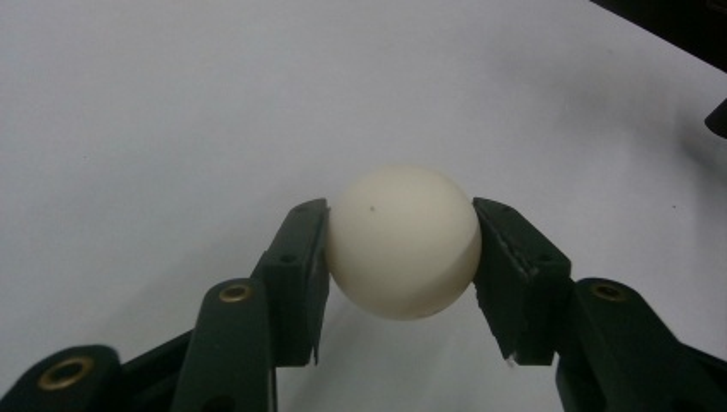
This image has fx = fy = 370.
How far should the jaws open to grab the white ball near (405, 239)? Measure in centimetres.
From the image, the width of the white ball near (405, 239) is estimated at 3.3cm.
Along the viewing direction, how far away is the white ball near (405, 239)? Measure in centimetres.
The white ball near (405, 239) lies at roughly 7.3cm from the camera.
